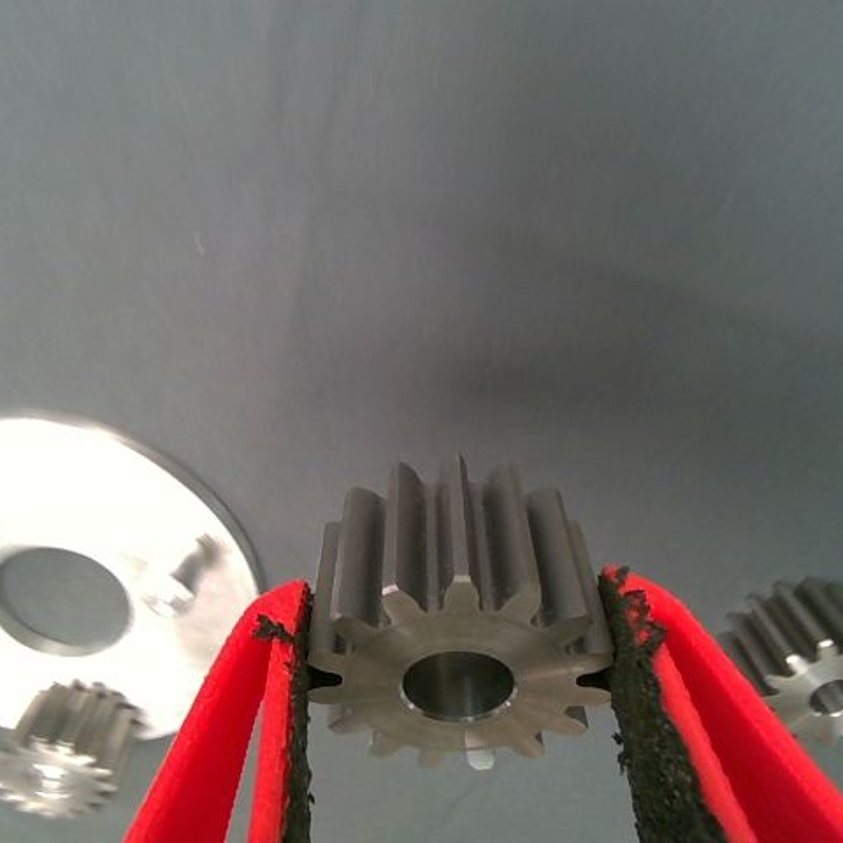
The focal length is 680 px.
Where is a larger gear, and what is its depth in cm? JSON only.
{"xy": [459, 619], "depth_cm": 8.2}
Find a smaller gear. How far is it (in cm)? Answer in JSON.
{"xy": [817, 657], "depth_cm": 23.5}
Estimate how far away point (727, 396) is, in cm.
21.1
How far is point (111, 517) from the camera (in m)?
0.210
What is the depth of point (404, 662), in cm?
8.7
